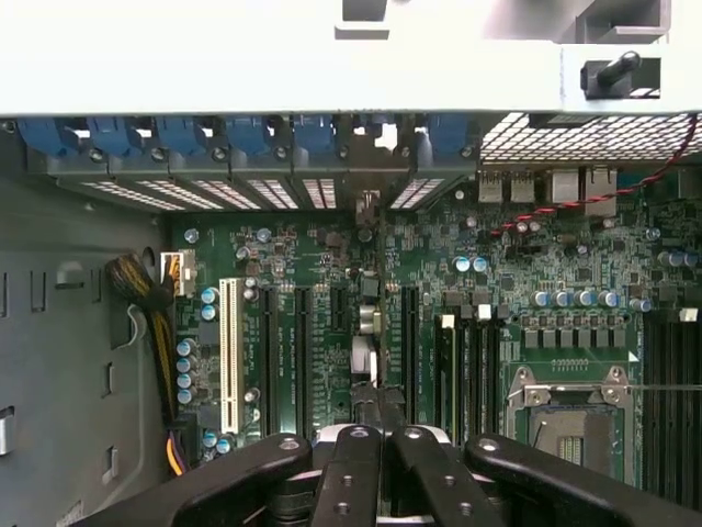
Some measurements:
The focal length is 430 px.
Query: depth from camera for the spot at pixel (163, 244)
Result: About 9.8 in.
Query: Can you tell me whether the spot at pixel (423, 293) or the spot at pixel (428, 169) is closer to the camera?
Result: The spot at pixel (428, 169).
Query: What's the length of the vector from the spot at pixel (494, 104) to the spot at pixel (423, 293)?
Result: About 6.3 in.
